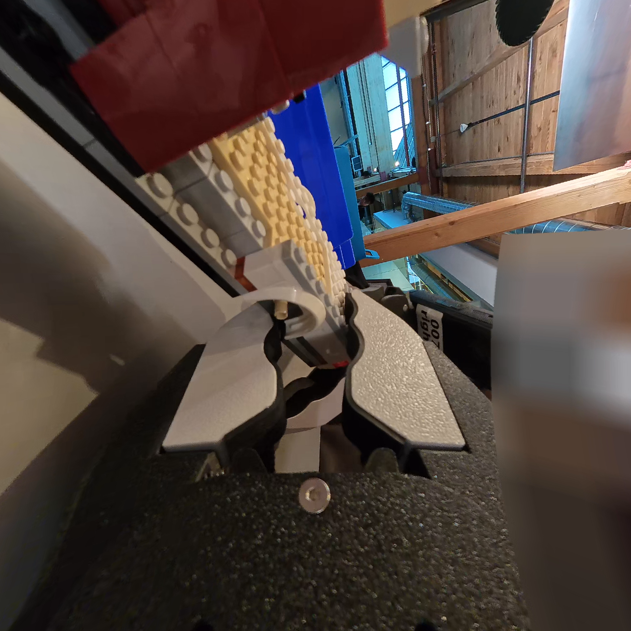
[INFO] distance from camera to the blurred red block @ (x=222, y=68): 0.042 meters.
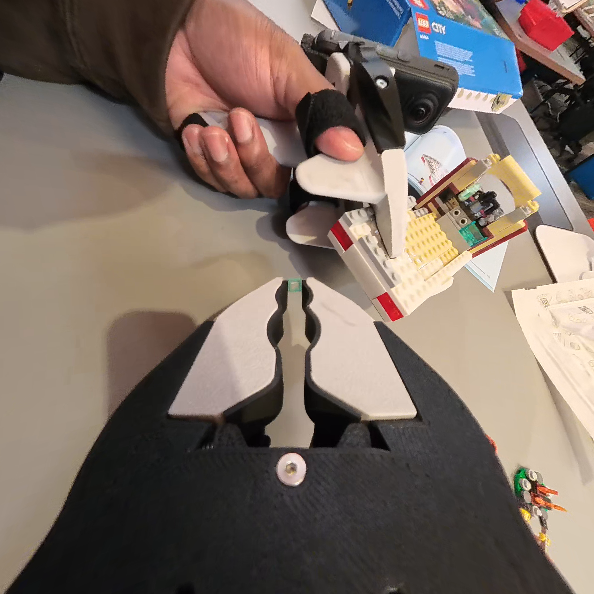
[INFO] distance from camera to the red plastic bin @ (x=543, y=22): 1.530 meters.
